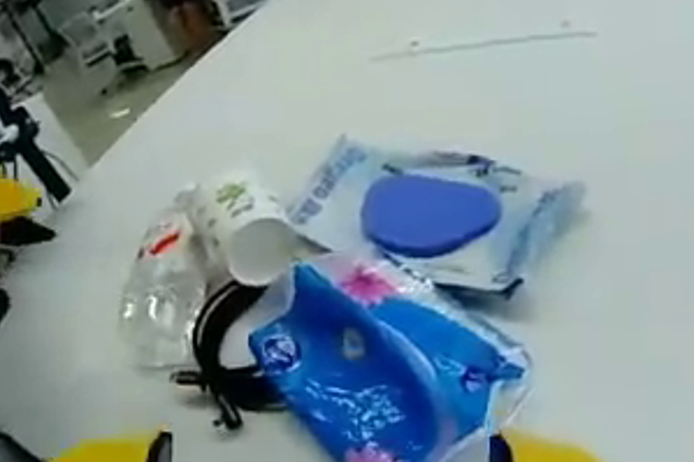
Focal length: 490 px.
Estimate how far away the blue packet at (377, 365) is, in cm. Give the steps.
Actual size ≈ 10.0 cm
Endpoints: (311, 428), (447, 302)
Size in the image = √((447 − 311)² + (428 − 302)²) = 185 px
Depth = focal length × actual size ÷ size in the image = 490 × 10.0 ÷ 185 = 26.5 cm
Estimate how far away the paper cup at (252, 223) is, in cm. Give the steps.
Actual size ≈ 5.8 cm
Endpoints: (209, 248), (282, 208)
Size in the image = √((282 − 209)² + (248 − 208)²) = 83 px
Depth = focal length × actual size ÷ size in the image = 490 × 5.8 ÷ 83 = 34.2 cm
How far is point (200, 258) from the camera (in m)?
0.364
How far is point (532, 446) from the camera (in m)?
0.091
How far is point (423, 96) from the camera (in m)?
0.492
